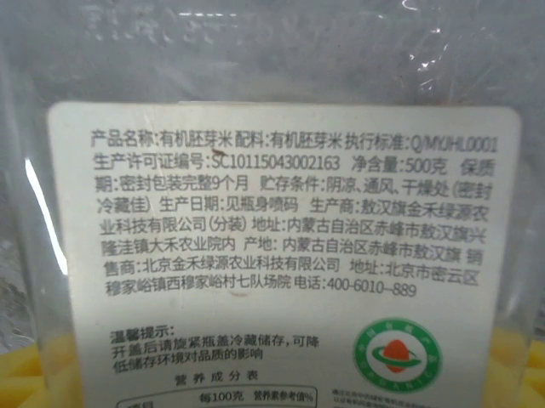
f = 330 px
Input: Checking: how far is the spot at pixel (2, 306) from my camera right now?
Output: 40 cm
